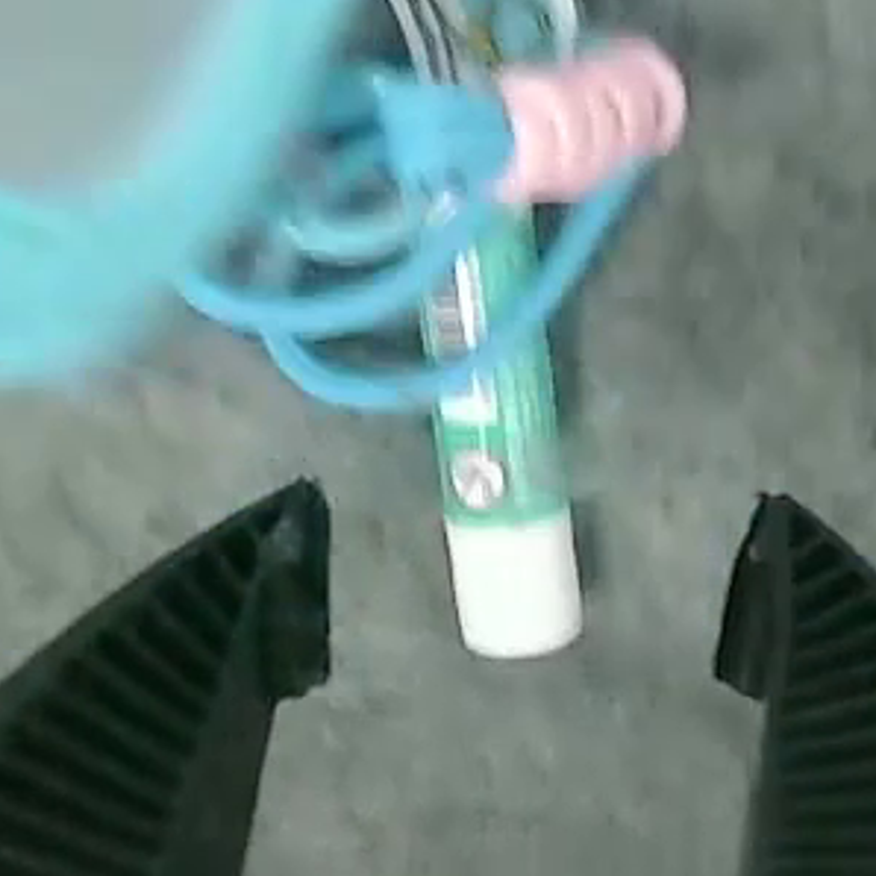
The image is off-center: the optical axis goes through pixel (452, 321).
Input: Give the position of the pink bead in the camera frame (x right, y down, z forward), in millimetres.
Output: 21, -29, 186
